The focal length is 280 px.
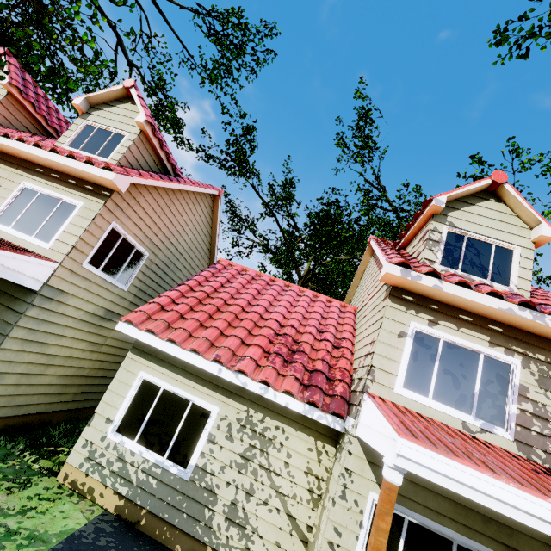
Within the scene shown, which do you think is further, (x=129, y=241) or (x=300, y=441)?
(x=129, y=241)

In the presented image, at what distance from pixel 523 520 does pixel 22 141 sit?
12.0 m

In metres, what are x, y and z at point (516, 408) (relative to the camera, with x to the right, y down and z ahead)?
(4.22, 2.33, 4.82)

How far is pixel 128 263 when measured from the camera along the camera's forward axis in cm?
851

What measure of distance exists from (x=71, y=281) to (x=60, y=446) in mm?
4134

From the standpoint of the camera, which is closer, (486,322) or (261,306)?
(486,322)

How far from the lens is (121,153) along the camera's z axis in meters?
7.48

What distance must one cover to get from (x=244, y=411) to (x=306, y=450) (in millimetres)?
1458

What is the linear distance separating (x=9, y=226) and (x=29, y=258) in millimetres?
2099

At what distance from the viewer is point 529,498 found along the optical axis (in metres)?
2.75

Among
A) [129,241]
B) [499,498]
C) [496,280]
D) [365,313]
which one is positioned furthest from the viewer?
[129,241]

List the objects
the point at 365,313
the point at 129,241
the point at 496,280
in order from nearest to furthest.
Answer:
the point at 496,280 → the point at 365,313 → the point at 129,241

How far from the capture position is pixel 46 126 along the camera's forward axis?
982cm

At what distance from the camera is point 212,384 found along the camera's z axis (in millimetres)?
6059

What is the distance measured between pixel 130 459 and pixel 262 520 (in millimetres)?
2861

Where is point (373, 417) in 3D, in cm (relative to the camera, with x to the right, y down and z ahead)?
(146, 212, 412)

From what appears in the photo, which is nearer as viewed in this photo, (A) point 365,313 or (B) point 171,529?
(B) point 171,529

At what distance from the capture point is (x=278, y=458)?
549 centimetres

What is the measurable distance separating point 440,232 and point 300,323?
412cm

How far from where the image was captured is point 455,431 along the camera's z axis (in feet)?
14.7

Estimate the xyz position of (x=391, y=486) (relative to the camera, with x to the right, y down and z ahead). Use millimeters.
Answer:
(1261, 2302, 3000)

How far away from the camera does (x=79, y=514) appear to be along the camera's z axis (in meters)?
4.97

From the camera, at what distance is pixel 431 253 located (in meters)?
5.95
